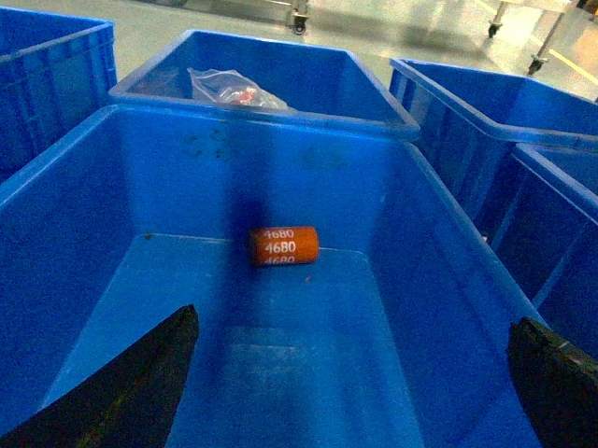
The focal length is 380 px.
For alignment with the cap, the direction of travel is left.
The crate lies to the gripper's left.
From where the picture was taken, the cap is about 17.2 inches away.
